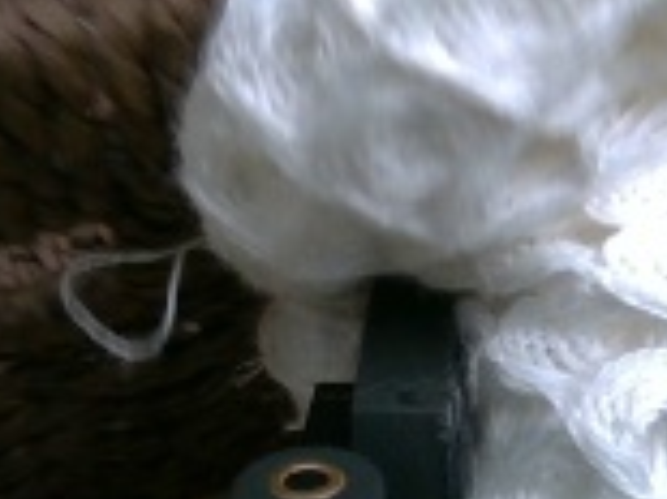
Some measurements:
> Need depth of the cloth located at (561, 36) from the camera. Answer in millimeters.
71 mm
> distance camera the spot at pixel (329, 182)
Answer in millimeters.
79 mm
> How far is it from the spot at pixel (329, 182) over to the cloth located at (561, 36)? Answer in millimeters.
22 mm
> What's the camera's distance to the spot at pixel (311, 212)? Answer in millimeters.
83 mm
